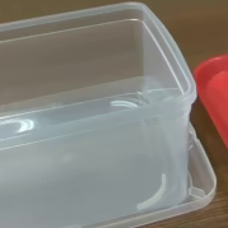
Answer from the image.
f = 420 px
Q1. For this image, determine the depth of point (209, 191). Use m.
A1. 0.321 m.

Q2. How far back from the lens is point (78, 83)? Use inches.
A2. 16.9 in.

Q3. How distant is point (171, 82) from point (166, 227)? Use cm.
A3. 10.6 cm.

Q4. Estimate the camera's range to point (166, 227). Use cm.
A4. 30.4 cm.

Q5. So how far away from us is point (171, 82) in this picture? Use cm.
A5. 31.6 cm.

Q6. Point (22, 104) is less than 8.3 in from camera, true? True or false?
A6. False.

